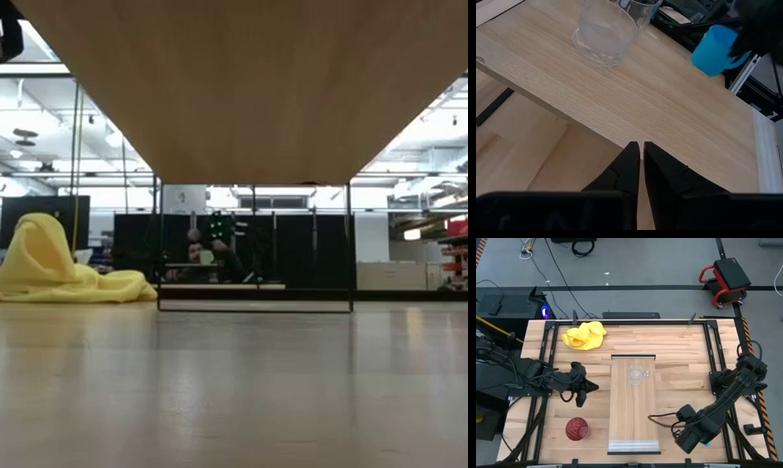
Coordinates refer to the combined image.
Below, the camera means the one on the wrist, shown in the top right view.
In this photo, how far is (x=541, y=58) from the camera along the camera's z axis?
20.3 centimetres

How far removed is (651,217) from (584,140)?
0.16 meters

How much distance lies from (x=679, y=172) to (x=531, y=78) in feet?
0.55

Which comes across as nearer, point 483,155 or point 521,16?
point 521,16

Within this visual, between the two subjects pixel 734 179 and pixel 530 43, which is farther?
pixel 734 179

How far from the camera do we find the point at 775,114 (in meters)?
0.68

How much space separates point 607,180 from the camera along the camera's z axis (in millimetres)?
64

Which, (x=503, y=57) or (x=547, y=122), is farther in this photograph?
(x=547, y=122)

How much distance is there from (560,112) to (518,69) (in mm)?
54

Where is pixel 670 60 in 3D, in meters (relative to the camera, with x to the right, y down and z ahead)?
(0.060, -0.079, 0.307)

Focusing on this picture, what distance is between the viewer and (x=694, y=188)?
0.06 metres

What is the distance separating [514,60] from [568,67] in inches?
1.96

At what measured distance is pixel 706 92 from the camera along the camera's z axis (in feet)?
1.02

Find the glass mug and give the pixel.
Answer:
(608,29)

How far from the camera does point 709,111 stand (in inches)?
11.47

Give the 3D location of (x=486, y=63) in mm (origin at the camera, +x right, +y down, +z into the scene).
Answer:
(-123, -45, 173)

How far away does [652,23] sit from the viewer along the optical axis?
2.079 ft

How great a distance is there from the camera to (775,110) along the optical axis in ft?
2.22
